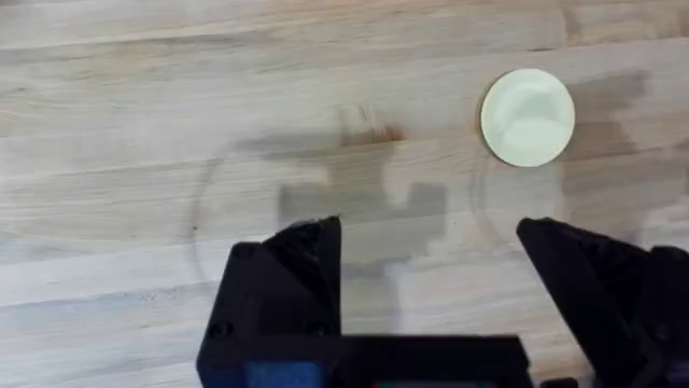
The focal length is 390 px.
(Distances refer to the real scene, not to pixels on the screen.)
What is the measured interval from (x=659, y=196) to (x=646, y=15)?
0.730 ft

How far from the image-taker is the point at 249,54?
0.442 meters

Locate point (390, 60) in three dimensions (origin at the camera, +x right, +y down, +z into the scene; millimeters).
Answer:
(57, -159, 455)

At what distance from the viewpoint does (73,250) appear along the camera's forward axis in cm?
43.9

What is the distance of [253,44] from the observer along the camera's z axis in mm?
442

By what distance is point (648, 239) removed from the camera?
1.627ft

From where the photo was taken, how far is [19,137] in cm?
42.7

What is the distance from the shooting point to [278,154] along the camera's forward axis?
45.1 centimetres

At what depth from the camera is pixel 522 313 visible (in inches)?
19.20

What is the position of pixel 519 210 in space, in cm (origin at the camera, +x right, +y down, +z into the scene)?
(21.8, 1.6, 47.9)

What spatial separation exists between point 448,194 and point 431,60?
0.519 ft

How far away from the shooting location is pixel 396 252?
47.0 centimetres

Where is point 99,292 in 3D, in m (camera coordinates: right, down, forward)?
(-0.274, 0.107, 0.444)

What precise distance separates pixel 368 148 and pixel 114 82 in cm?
29.2

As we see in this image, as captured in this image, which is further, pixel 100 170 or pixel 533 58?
pixel 533 58

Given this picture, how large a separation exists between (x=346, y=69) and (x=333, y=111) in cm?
5.0

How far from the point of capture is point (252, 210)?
45.3 cm

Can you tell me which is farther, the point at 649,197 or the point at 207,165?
the point at 649,197

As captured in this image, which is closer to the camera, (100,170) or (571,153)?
(100,170)

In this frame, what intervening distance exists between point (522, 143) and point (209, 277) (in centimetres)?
40.2
